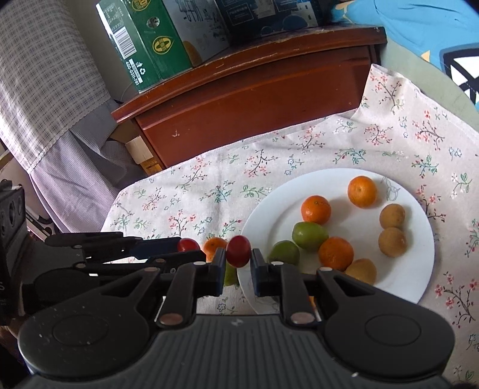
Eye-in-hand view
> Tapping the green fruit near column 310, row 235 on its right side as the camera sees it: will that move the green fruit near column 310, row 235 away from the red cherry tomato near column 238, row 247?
no
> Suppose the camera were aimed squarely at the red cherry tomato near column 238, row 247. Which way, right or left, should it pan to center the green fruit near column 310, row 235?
right
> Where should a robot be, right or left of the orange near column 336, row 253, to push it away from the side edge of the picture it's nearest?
right
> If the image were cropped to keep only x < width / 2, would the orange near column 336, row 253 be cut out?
yes
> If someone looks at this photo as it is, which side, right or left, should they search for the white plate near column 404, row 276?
right
